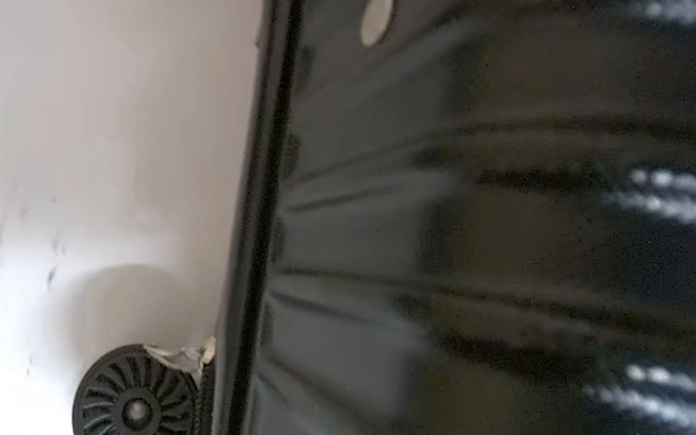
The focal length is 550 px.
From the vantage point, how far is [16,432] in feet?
0.72

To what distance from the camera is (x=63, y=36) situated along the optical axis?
0.785 feet

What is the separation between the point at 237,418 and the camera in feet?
0.46

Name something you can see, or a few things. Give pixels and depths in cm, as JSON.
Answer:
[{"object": "black caster wheel", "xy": [133, 410], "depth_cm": 20.3}]

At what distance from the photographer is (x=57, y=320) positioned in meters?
0.23

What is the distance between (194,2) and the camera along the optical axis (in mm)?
264

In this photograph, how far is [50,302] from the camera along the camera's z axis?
230 mm

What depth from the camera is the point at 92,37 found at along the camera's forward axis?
0.802 ft

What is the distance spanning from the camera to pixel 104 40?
247 mm
